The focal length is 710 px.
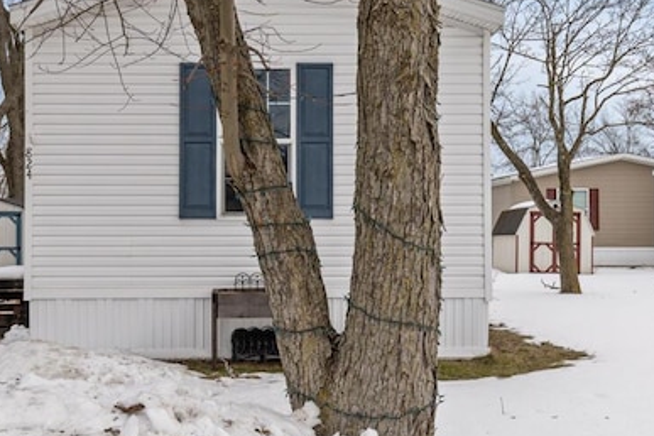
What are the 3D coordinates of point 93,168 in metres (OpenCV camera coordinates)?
(-2.33, -0.50, 6.87)

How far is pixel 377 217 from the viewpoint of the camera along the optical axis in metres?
3.33

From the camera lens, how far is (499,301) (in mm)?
12388

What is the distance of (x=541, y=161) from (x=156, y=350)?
100 feet

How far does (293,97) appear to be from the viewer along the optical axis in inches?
279

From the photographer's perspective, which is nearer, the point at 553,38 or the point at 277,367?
the point at 277,367

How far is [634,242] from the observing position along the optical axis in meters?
22.1

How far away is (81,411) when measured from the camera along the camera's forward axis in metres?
3.08

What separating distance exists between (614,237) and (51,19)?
62.7ft

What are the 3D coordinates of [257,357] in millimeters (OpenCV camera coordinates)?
(-701, 1396, 7101)

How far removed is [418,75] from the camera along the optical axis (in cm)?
332

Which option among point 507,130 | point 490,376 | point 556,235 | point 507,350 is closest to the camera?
point 490,376

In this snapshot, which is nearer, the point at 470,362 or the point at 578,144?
the point at 470,362

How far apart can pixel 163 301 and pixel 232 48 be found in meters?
4.14

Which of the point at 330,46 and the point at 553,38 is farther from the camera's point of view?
the point at 553,38

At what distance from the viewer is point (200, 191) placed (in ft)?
22.9

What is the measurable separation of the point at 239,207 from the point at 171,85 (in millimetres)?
1399

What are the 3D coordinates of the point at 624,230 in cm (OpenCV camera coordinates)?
(879, 36, 2205)

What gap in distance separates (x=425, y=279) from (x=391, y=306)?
0.20 meters

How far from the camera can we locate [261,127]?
142 inches

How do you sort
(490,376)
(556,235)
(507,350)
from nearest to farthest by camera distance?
1. (490,376)
2. (507,350)
3. (556,235)

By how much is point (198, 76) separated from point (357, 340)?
4326 millimetres

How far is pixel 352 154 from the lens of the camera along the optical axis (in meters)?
7.18
